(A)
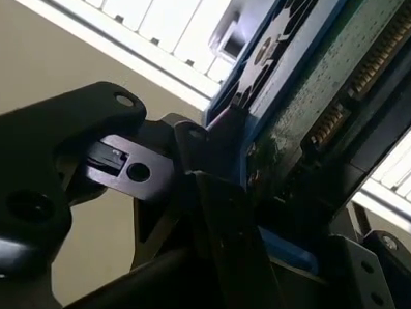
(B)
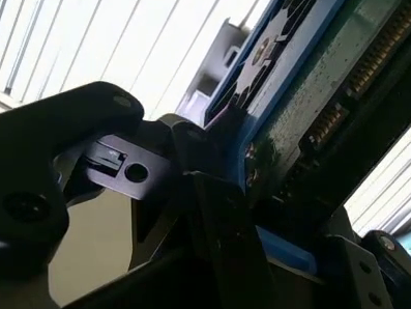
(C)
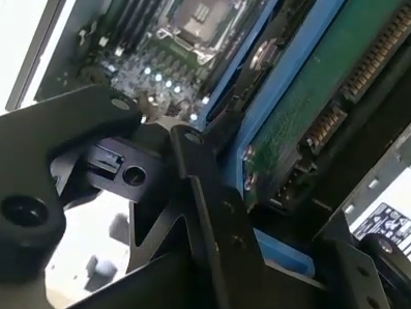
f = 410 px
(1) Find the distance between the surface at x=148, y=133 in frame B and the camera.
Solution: approx. 0.120 m
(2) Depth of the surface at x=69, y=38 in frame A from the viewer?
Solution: approx. 1.281 m
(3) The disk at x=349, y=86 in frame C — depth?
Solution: approx. 0.102 m
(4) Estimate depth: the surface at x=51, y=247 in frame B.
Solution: approx. 0.070 m
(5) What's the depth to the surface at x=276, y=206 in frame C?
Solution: approx. 0.113 m
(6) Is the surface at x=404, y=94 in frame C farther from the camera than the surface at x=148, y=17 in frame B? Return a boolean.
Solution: false
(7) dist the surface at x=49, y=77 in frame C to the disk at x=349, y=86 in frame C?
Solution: approx. 0.364 m
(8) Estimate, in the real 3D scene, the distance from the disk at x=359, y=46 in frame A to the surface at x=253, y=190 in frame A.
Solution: approx. 0.049 m
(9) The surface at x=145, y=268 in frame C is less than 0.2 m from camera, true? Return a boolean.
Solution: true
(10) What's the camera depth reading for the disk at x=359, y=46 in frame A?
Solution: approx. 0.101 m
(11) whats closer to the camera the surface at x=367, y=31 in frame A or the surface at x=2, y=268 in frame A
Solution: the surface at x=2, y=268 in frame A
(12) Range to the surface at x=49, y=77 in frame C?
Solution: approx. 0.410 m
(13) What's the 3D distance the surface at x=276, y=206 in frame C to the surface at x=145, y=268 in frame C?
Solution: approx. 0.046 m
